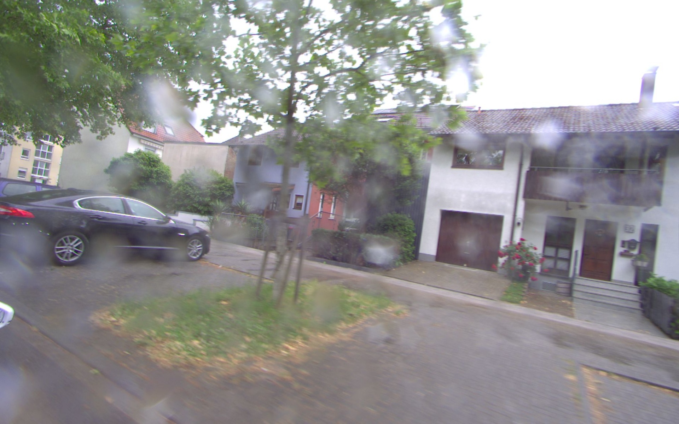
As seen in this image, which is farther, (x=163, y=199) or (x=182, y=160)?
(x=182, y=160)

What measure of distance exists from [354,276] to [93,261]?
6.53 metres

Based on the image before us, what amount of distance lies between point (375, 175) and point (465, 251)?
486 cm

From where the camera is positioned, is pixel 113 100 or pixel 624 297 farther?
pixel 113 100

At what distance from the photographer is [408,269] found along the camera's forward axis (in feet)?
42.1

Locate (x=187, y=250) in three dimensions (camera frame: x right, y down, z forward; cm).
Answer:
(-395, 73, 899)

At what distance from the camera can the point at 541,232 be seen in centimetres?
1368

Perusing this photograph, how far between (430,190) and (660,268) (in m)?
8.10

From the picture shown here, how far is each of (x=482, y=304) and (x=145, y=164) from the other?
22.4m

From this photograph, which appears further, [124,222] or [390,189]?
[390,189]

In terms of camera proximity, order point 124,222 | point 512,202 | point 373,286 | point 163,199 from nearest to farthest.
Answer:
point 124,222 < point 373,286 < point 512,202 < point 163,199

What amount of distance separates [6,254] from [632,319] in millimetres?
15729

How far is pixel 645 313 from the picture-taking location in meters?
10.2

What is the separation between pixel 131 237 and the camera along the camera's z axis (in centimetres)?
756

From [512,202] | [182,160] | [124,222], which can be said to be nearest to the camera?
[124,222]

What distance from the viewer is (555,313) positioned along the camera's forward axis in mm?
9102

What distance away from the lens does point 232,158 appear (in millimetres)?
26842

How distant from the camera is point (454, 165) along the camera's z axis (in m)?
14.5

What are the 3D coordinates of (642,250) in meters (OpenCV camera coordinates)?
(10.47, 0.97, 12.13)

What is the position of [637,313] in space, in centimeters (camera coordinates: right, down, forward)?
(874, 260, 1029)

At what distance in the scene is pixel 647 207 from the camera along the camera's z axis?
36.3 feet

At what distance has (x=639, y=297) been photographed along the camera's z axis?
425 inches

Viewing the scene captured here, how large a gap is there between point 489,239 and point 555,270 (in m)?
2.66
